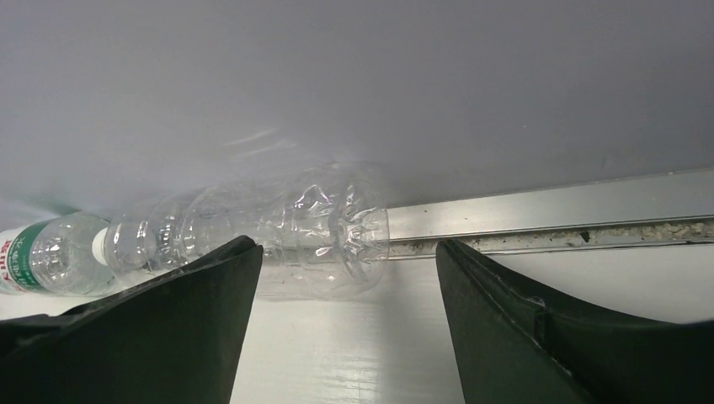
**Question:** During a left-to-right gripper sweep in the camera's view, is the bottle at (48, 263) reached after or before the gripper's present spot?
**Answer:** Before

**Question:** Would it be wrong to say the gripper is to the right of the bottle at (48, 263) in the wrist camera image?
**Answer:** No

